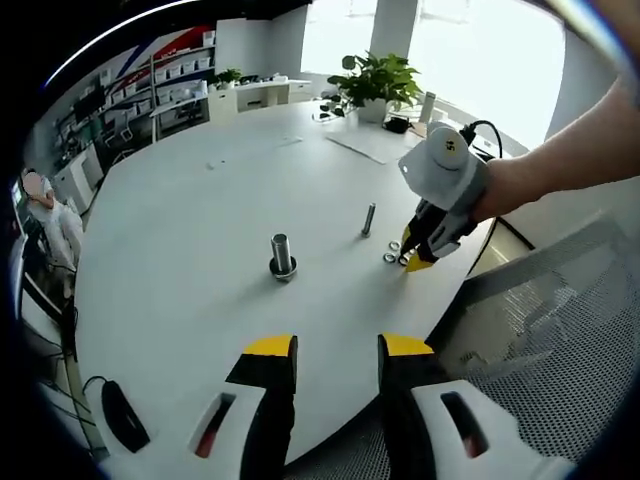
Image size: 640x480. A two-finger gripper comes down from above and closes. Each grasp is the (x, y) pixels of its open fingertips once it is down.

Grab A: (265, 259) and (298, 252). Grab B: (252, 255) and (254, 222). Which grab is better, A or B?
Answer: A

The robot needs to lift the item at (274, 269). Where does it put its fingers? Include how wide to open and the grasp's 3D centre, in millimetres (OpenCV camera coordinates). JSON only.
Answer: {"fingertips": [[260, 259], [304, 253]], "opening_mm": 54, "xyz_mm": [-63, 16, 252]}

